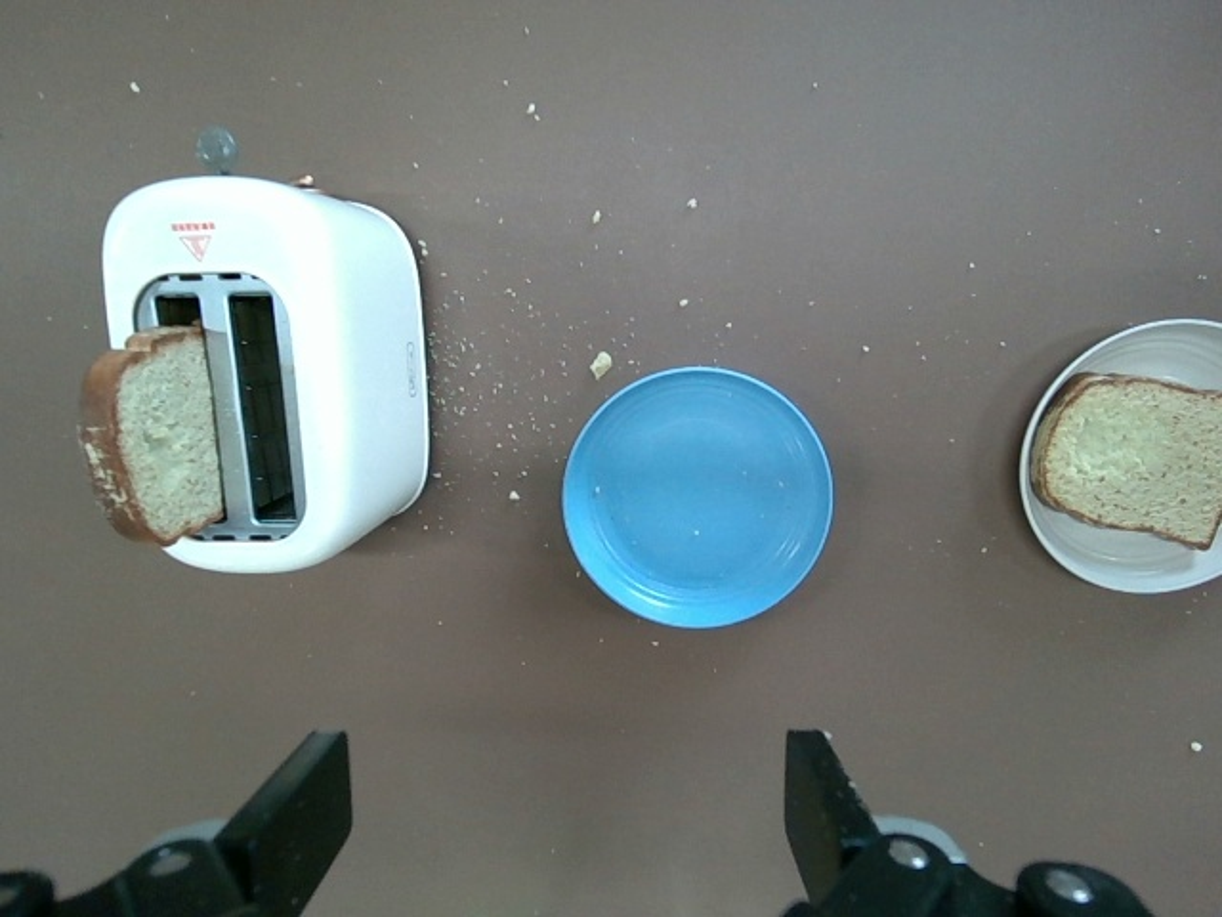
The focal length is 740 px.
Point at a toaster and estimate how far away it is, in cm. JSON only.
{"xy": [298, 281], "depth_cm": 39.2}
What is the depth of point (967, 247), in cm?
52.1
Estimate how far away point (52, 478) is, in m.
0.593
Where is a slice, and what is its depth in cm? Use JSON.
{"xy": [146, 392], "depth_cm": 35.9}
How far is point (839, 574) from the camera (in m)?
0.576
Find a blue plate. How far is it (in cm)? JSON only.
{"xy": [697, 476], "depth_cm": 55.9}
